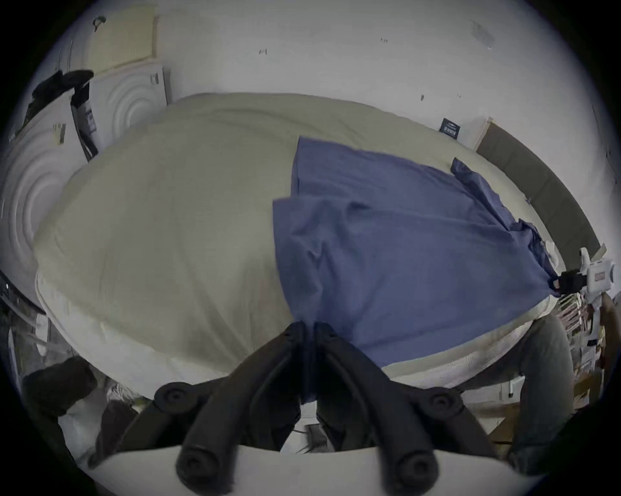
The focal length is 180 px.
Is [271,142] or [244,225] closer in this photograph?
[244,225]

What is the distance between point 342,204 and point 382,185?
0.303 feet

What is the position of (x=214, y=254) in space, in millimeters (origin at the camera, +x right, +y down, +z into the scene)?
(-87, 6, 151)

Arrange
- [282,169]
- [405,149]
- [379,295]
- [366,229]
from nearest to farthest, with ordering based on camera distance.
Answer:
[379,295] → [366,229] → [282,169] → [405,149]

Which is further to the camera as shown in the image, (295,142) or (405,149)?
(405,149)

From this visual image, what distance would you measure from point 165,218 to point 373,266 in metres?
0.23

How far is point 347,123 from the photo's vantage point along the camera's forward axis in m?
0.41

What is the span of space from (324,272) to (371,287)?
46 mm

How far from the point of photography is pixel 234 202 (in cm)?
18.7

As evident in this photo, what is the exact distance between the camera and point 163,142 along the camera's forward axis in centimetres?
26.9

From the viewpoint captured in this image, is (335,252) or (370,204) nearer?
(335,252)

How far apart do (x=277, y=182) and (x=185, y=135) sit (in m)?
0.29

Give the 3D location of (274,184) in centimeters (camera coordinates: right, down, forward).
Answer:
(-4.4, -7.8, 21.0)

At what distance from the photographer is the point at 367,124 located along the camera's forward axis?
1.480 ft

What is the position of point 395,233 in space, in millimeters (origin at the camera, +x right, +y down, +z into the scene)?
(97, -17, 198)

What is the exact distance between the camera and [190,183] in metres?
0.20

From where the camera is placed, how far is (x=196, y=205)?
0.18 m

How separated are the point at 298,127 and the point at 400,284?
0.36m

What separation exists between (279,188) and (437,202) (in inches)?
9.82

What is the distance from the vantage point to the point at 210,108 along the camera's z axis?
0.43 metres

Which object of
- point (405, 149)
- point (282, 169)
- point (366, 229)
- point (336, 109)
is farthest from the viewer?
point (336, 109)

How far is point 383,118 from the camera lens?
606 mm

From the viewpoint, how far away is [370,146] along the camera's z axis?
326 millimetres
